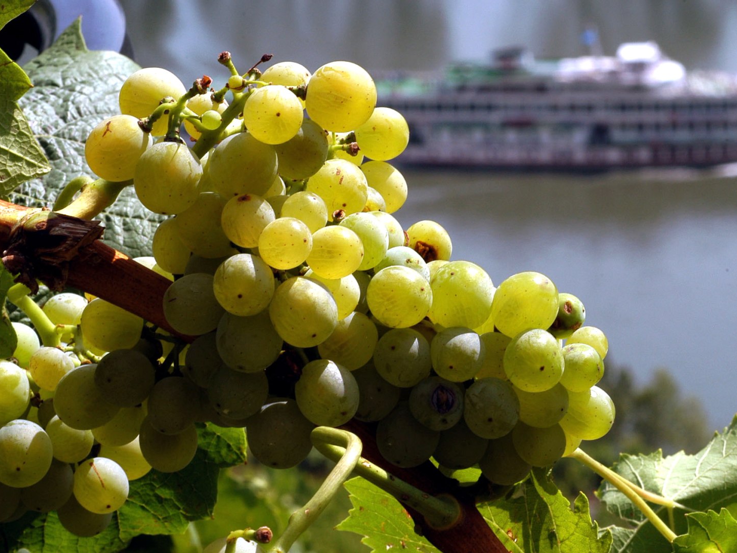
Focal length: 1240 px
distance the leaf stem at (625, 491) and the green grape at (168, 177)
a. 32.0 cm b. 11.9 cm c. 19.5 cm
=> b
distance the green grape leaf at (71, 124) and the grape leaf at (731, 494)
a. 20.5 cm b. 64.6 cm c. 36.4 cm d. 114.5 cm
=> a
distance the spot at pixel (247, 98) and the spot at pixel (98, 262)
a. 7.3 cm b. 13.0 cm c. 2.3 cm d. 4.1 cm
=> d
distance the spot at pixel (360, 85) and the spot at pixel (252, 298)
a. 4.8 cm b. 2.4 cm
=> a
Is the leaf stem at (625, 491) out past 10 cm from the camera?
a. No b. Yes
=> b
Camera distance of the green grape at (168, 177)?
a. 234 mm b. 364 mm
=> a
